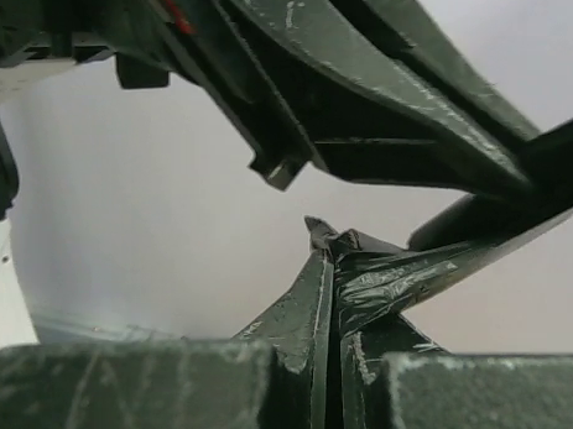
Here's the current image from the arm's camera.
The spot at pixel (276, 203) from the spot at pixel (86, 310), distance in inches?
The spot at pixel (276, 203) and the spot at pixel (86, 310) are 15 inches apart.
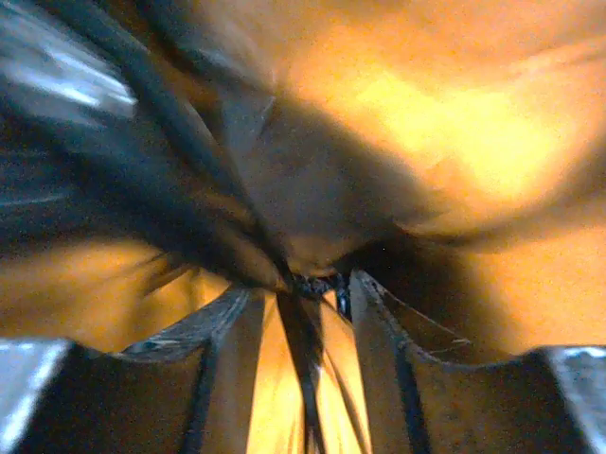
The spot at pixel (415, 372) from the spot at pixel (89, 356), distance in inches?
The spot at pixel (415, 372) and the spot at pixel (89, 356) are 2 inches apart.
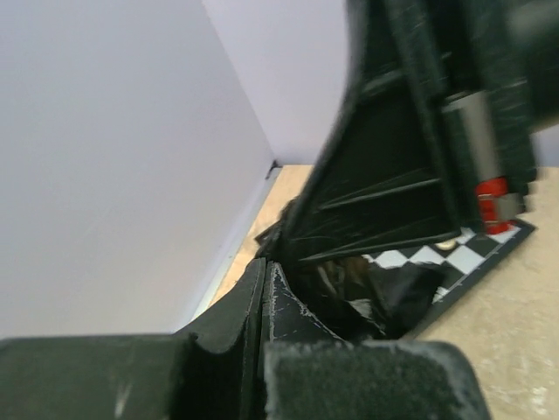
The spot at pixel (175, 223) from the spot at pixel (245, 150), distance in inches?
The spot at pixel (175, 223) and the spot at pixel (245, 150) are 10 inches apart.
